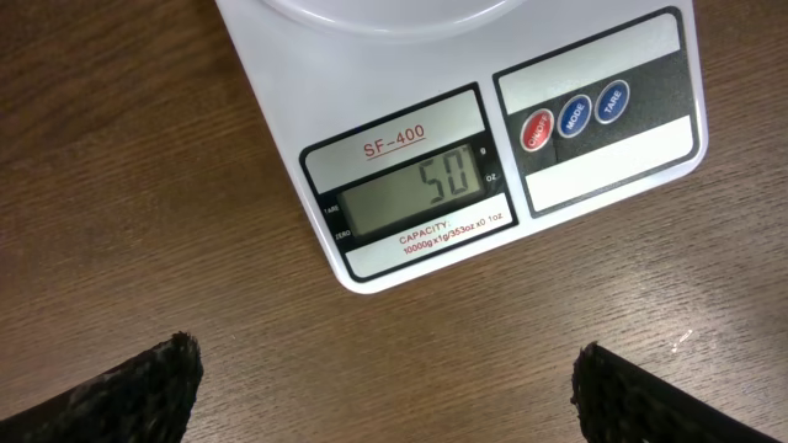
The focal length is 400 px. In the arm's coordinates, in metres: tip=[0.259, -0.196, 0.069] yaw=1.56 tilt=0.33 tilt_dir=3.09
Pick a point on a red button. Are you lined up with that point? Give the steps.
Red button: at (537, 128)
Where the gripper would land: (390, 287)
Gap right in the picture: about 0.054 m
Gap up in the picture: about 0.062 m
Picture right, in the arm's axes = (cos(yaw), sin(yaw)) = (cos(1.56), sin(1.56)) = (0.011, 1.000)
Picture up, in the arm's axes = (-sin(yaw), cos(yaw)) = (-1.000, 0.011)
Move = gap right * picture right + gap up * picture up = 0.054 * (0.011, 1.000) + 0.062 * (-1.000, 0.011) = (-0.061, 0.055) m
Target = tip + move = (0.259, -0.196) + (-0.061, 0.055) = (0.198, -0.141) m
Length of the move = sqrt((-0.061)^2 + 0.055^2) = 0.082 m
Lined up (within 0.02 m)? 0.082 >= 0.02, so no
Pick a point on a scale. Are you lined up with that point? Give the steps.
Scale: at (474, 117)
Where the gripper would land: (390, 287)
Gap right in the picture: about 0.030 m
Gap up in the picture: about 0.065 m
Picture right, in the arm's axes = (cos(yaw), sin(yaw)) = (cos(1.56), sin(1.56)) = (0.011, 1.000)
Picture up, in the arm's axes = (-sin(yaw), cos(yaw)) = (-1.000, 0.011)
Move = gap right * picture right + gap up * picture up = 0.030 * (0.011, 1.000) + 0.065 * (-1.000, 0.011) = (-0.065, 0.031) m
Target = tip + move = (0.259, -0.196) + (-0.065, 0.031) = (0.194, -0.165) m
Length of the move = sqrt((-0.065)^2 + 0.031^2) = 0.072 m
Lined up (within 0.02 m)? 0.072 >= 0.02, so no
